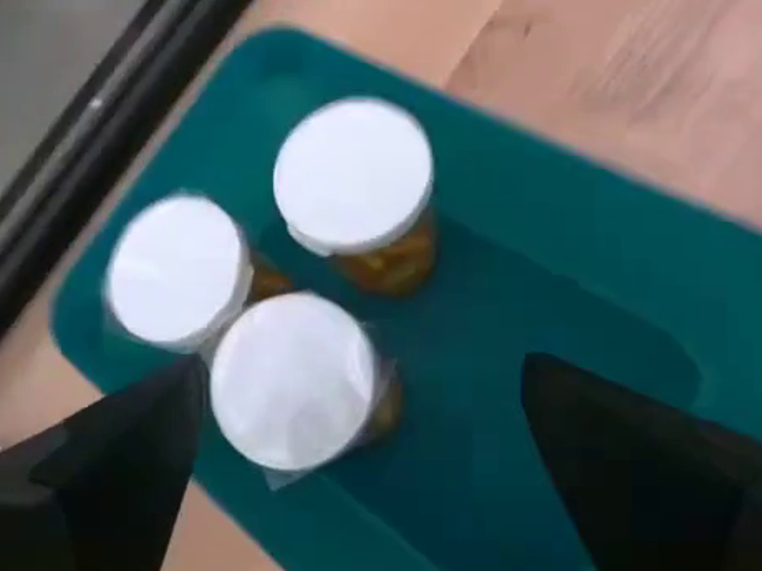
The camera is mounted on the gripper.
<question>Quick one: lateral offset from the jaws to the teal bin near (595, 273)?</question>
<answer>Maybe 8.1 centimeters to the right.</answer>
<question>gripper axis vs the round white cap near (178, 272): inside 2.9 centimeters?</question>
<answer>no</answer>
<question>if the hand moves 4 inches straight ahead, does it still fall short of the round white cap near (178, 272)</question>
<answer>no</answer>
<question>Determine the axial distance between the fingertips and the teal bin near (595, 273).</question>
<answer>Estimated 7.0 centimeters.</answer>
